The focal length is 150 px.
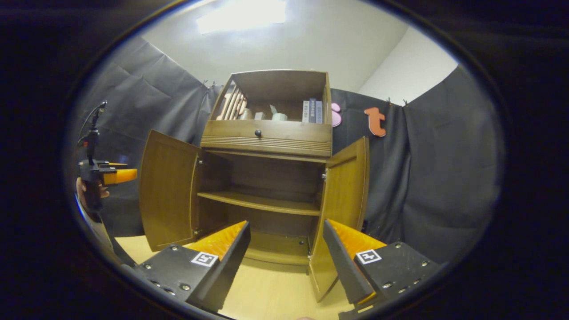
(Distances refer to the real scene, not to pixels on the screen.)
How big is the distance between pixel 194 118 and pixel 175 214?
0.871 meters

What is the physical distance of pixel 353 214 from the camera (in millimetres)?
224

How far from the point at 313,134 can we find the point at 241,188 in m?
0.600

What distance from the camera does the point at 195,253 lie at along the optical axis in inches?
2.50

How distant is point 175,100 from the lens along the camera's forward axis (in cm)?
67.0

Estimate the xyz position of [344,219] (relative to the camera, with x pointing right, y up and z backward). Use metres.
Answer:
(0.124, -0.132, -0.258)

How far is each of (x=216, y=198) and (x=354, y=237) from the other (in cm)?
55.4

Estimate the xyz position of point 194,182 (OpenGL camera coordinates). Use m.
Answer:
(-0.392, -0.091, -0.521)

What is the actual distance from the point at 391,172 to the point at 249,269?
1.006 meters

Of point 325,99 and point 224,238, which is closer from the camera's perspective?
point 224,238

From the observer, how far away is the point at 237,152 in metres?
0.534

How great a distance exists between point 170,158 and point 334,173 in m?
0.559

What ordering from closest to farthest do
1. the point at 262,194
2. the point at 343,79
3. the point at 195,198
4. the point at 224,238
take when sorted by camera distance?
the point at 224,238 → the point at 195,198 → the point at 262,194 → the point at 343,79

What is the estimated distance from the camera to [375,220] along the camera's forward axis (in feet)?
2.342

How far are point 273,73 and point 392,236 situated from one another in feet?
4.677

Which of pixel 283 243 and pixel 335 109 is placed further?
pixel 335 109

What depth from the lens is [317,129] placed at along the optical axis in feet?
1.695

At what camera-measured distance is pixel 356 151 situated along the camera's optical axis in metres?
0.251

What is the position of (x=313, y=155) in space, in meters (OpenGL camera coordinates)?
(0.099, 0.031, -0.500)

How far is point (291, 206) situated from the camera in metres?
0.585

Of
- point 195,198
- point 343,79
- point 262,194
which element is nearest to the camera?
point 195,198

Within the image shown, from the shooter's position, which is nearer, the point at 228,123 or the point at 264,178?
the point at 228,123

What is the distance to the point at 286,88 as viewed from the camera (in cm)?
81.7
